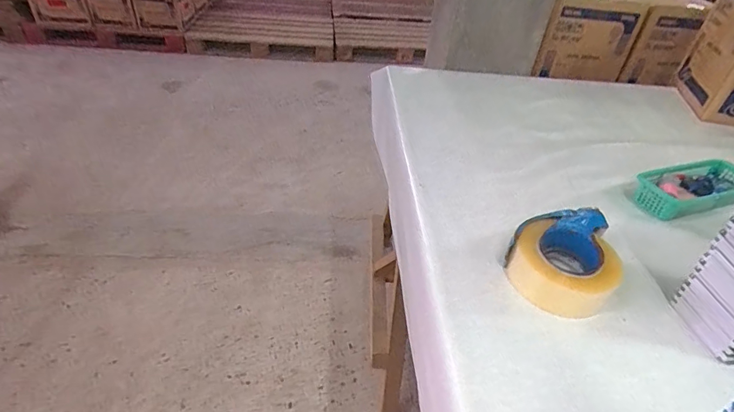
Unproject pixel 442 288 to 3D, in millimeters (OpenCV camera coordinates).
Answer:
(97, 107, 544)

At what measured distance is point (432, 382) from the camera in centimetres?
47.9

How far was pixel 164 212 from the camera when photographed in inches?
65.43

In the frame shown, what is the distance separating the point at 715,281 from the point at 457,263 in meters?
0.29

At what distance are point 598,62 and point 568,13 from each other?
187mm

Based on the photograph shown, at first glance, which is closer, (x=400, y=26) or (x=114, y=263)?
(x=114, y=263)

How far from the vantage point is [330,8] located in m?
2.54

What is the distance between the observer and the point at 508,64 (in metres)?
1.18

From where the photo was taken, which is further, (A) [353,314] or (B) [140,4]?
(B) [140,4]

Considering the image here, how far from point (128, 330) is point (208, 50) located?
163.9cm

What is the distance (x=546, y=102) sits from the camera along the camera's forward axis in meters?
0.97

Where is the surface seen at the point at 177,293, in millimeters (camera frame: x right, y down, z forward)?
(-628, 289, 1396)

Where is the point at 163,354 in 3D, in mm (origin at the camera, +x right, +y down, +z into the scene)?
(-583, 426, 1207)

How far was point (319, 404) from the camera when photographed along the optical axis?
1178 mm

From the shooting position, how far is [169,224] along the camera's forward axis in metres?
1.62

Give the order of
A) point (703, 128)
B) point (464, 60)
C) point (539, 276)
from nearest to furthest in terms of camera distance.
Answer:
point (539, 276) < point (703, 128) < point (464, 60)

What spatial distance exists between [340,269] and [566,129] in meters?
0.92

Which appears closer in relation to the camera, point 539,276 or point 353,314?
point 539,276

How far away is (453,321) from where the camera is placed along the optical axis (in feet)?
1.63

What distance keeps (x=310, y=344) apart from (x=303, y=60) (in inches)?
70.60

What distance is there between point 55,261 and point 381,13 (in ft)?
7.06

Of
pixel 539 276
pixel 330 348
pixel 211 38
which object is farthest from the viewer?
pixel 211 38

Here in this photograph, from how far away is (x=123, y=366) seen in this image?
116.7 cm
